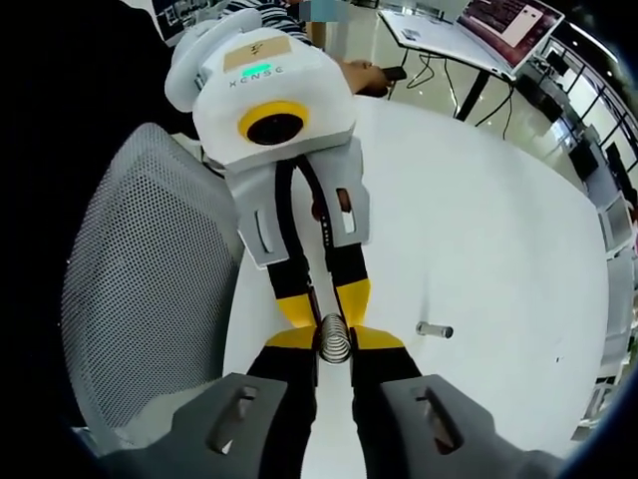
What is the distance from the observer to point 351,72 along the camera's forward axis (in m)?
0.32

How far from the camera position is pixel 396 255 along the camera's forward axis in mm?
235

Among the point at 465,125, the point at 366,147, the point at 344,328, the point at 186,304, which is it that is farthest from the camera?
the point at 465,125

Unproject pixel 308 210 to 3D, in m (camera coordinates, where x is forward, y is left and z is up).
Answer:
(0.255, 0.021, 0.033)

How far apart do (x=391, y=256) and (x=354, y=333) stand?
147mm

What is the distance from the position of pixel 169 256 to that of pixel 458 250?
331 millimetres

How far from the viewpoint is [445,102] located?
0.68 meters

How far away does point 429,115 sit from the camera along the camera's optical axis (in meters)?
0.32

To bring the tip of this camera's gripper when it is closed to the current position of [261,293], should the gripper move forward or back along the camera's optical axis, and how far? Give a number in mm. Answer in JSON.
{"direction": "forward", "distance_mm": 96}

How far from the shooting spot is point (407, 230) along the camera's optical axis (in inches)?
9.67

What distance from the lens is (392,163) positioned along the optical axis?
280mm

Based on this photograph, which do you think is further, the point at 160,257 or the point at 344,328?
the point at 160,257

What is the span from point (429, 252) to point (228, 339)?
0.26 m

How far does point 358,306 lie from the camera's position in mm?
133

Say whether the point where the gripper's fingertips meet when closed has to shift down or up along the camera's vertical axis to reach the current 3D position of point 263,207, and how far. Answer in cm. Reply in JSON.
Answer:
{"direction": "up", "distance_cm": 8.0}

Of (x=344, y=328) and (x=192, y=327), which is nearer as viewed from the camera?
(x=344, y=328)

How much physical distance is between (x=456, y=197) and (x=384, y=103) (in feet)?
0.73

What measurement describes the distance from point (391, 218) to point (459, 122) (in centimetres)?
29.6

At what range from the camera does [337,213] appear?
0.13 m

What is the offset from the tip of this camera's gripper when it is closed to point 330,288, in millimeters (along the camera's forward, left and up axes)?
(98, -1, 6)

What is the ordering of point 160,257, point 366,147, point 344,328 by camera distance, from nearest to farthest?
point 344,328
point 160,257
point 366,147

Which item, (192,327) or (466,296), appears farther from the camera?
(466,296)

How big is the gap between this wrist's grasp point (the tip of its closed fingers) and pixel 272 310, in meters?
0.11

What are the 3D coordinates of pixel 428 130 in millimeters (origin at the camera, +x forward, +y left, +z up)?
(308, -180, 189)

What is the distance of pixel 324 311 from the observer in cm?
21.5

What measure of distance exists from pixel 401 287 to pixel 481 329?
0.14m

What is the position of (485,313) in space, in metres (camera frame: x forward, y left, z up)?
(0.205, -0.210, -0.101)
